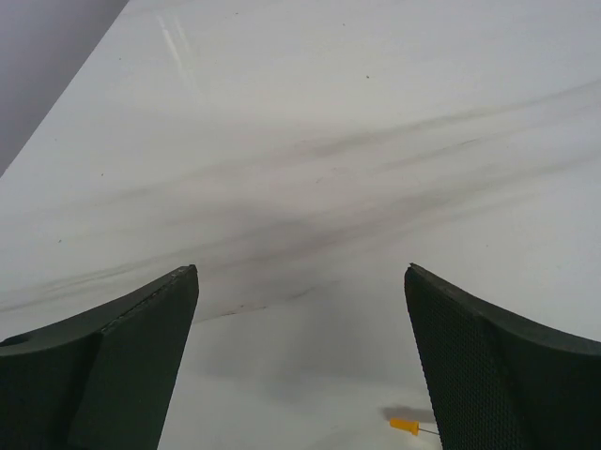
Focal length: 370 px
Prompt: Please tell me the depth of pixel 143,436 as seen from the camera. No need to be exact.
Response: 10 centimetres.

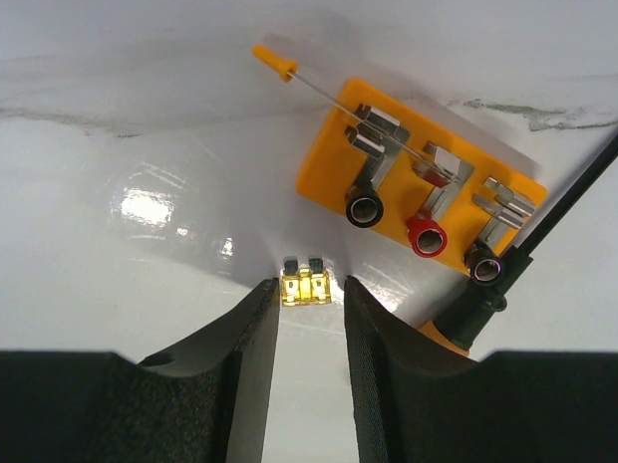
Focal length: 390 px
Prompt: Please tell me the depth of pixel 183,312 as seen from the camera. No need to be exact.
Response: 16 centimetres.

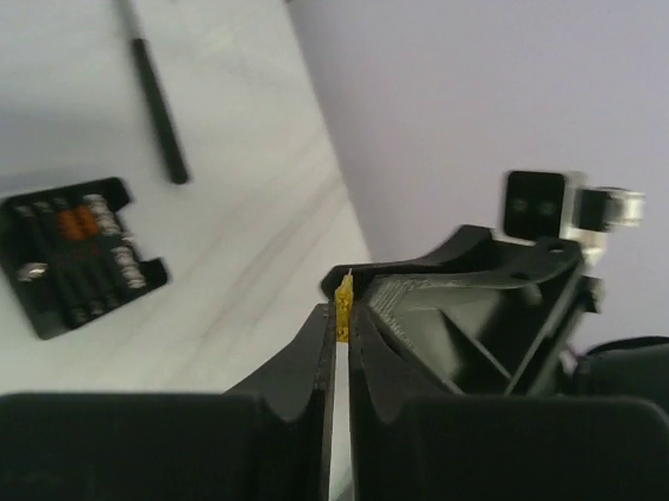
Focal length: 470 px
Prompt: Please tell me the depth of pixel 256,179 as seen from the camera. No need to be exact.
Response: 52 centimetres.

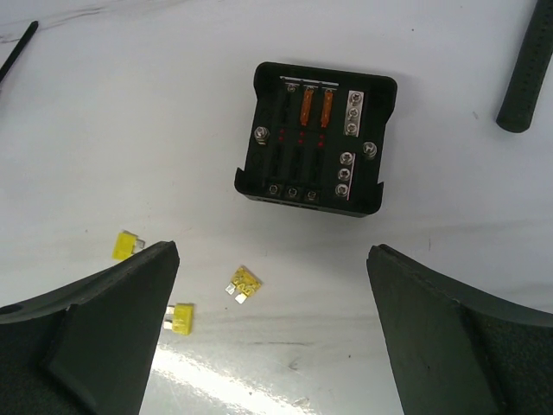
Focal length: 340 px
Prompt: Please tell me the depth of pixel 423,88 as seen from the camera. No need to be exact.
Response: 24 centimetres.

